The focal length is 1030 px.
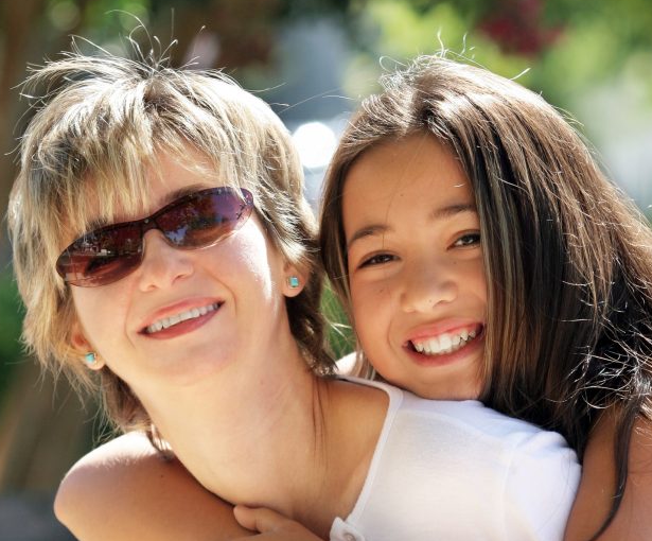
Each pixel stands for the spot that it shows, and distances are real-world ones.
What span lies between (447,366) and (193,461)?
0.71m

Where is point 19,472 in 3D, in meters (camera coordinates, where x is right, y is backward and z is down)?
(-1.93, -6.47, 1.27)

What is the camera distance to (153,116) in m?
2.59

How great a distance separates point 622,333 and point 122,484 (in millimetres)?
1440

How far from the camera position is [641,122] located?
17046 mm

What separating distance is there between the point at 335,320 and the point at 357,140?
0.64 m

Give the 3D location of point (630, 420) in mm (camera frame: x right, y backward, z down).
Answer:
(708, -2396, 349)

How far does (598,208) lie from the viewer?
2.81 metres

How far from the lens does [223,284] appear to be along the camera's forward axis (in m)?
2.49

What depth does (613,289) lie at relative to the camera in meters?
2.76

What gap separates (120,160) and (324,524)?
103 cm

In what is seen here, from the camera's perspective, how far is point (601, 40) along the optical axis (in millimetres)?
9232

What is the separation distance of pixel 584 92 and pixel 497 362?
1397 cm

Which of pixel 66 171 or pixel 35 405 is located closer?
pixel 66 171

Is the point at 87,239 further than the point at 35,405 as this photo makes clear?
No

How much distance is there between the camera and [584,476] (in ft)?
7.86

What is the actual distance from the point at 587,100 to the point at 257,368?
14.8 m

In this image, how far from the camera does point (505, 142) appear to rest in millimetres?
2664

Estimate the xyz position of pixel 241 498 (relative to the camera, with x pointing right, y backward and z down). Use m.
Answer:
(-0.22, -2.64, 0.58)

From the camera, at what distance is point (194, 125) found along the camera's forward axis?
259cm

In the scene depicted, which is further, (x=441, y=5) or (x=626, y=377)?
(x=441, y=5)
